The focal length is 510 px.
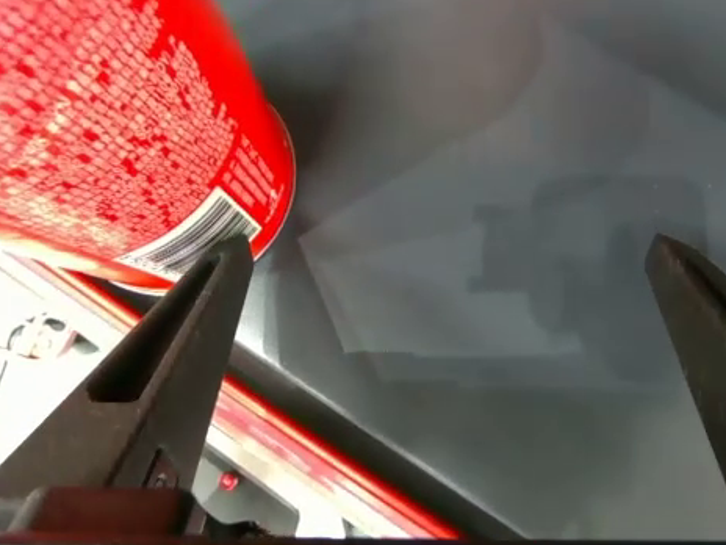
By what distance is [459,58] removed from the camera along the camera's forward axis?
0.528ft

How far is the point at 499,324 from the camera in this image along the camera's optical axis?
0.473 ft

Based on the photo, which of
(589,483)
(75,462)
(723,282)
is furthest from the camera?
(589,483)

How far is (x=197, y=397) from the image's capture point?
99 millimetres

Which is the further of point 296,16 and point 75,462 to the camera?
point 296,16

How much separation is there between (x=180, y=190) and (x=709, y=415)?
0.376 feet

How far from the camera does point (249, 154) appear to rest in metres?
0.12

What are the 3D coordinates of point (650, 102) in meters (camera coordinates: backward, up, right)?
(-0.155, 0.054, 0.091)

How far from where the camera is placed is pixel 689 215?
14.7 centimetres

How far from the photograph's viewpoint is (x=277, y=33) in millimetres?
166

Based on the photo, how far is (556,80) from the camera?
158 millimetres

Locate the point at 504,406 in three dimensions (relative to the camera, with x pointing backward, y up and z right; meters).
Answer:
(-0.139, -0.037, 0.040)

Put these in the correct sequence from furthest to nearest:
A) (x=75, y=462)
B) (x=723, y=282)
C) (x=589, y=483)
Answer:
(x=589, y=483) → (x=723, y=282) → (x=75, y=462)

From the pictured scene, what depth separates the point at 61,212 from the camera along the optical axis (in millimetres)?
96

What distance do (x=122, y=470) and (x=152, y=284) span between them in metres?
0.06

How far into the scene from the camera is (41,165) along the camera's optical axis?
8.6 cm

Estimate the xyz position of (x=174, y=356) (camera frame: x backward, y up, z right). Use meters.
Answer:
(-0.090, -0.014, -0.031)

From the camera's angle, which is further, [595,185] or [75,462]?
[595,185]

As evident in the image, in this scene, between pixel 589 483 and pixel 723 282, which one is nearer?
pixel 723 282

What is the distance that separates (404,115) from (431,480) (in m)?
0.11

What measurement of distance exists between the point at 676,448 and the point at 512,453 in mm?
46

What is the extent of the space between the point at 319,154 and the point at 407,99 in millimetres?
32

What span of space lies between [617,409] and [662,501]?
26mm
